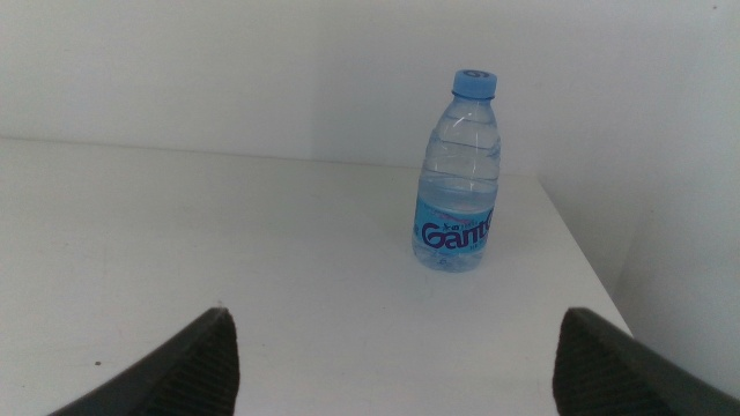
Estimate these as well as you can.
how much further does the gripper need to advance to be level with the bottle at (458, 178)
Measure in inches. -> 11.4
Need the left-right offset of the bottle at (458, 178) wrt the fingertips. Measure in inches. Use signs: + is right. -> 2.5
